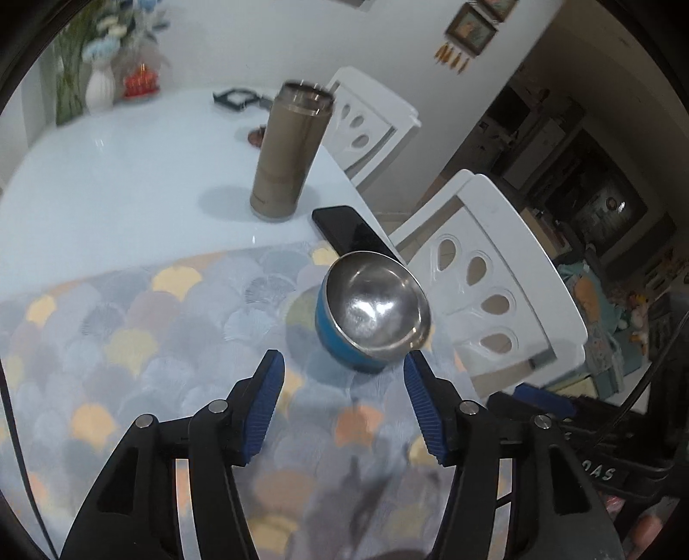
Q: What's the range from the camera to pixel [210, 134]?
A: 42 cm
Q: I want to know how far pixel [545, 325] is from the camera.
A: 30 cm
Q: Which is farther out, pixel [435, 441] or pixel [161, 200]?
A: pixel [161, 200]
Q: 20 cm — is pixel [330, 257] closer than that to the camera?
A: no
